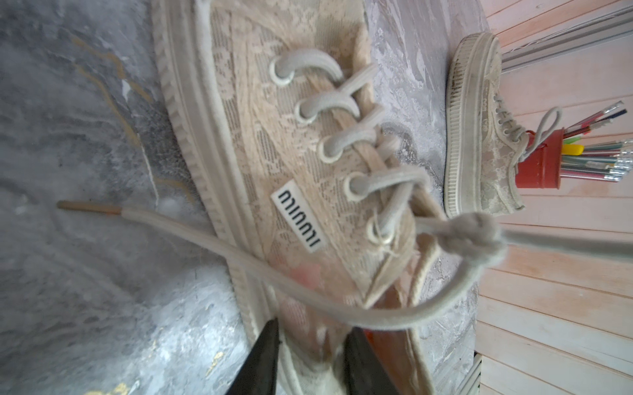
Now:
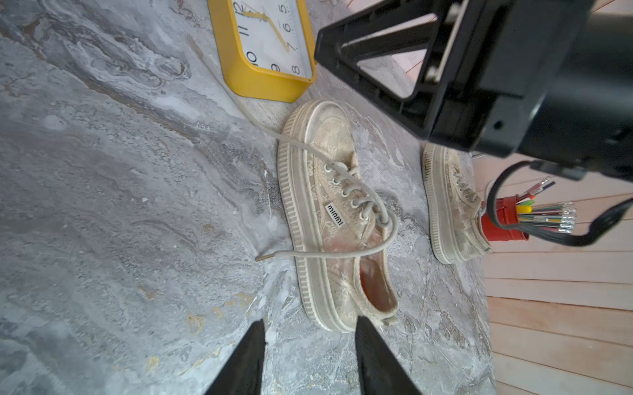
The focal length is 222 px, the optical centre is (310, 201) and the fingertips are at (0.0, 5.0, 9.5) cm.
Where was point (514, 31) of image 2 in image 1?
out of view
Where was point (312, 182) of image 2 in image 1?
[234, 120]
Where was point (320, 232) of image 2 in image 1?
[264, 252]
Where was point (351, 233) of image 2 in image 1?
[344, 273]
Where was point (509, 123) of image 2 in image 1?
out of view
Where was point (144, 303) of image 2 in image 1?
out of view
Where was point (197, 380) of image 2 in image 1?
out of view
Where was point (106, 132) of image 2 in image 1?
out of view
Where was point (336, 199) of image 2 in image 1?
[303, 171]
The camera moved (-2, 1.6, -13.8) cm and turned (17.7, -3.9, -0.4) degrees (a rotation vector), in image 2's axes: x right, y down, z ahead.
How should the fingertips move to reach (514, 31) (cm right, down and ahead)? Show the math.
Match in image 1: out of view, so can't triangulate
Depth ≈ 7.7 cm
Right of the camera ≈ 7.0 cm
Down from the camera ≈ -5.5 cm
From the fingertips = (right, down, depth) − fingertips = (7.0, -5.5, 7.7) − (0.0, 5.0, 9.5) = (7.0, -10.5, -1.8) cm
Would the fingertips close on that exact spot? no
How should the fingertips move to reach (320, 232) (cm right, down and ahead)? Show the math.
Match in image 1: (264, 252)
Lens distortion: small
Without the rotation = (264, 252) rotated by (-17.7, 3.9, 0.4) degrees = (274, 331)
Parallax in y = 331 − 232 = 99 px
Pixels from centre = 331 − 201 = 130 px
Depth = (focal length × move down − pixels from centre × move ahead) / parallax = (222 × 1.6 − 130 × (-13.8)) / 99 = (355.2 − (-1794)) / 99 = 2149.2 / 99 = 21.7 cm
Right of the camera ≈ 1.0 cm
Down from the camera ≈ 2.8 cm
From the fingertips = (right, down, depth) − fingertips = (1.0, 2.8, 21.7) − (0.0, 5.0, 9.5) = (1.0, -2.2, 12.2) cm
Would the fingertips close on that exact spot? no
